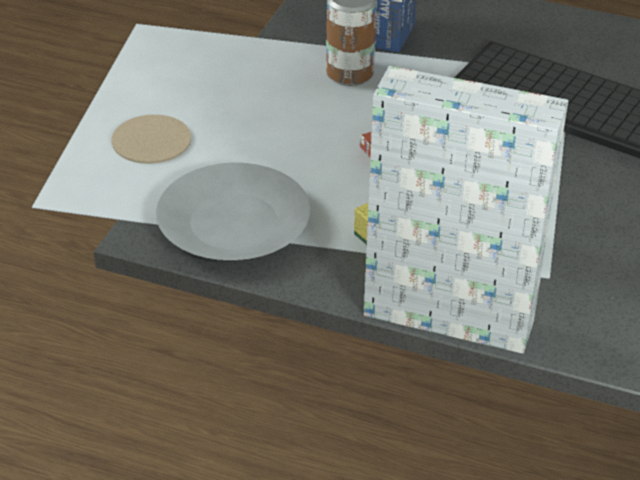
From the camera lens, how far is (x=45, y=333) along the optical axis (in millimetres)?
2726

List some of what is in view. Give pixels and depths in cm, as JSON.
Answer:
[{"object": "box", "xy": [459, 205], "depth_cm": 137.0}, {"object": "can", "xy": [350, 41], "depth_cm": 180.5}]

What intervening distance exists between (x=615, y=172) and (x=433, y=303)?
386 mm

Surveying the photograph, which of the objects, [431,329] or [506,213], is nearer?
[506,213]

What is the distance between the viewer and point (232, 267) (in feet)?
5.15

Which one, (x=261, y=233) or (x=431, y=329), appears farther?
(x=261, y=233)

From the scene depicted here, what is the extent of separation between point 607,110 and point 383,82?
1.814ft

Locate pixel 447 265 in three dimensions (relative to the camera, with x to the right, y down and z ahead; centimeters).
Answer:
(13.4, 2.7, 142.5)

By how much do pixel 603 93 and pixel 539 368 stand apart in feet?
1.68

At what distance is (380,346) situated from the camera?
2.71 m

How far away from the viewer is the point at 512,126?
1.29m

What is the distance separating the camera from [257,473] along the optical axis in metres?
2.46

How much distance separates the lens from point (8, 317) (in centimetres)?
276.0

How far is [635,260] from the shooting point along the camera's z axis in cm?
158.8

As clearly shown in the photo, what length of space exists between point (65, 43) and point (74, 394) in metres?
1.25

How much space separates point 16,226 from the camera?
297.8 centimetres

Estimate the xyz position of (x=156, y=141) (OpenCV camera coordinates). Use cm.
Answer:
(-21.0, -12.6, 174.7)
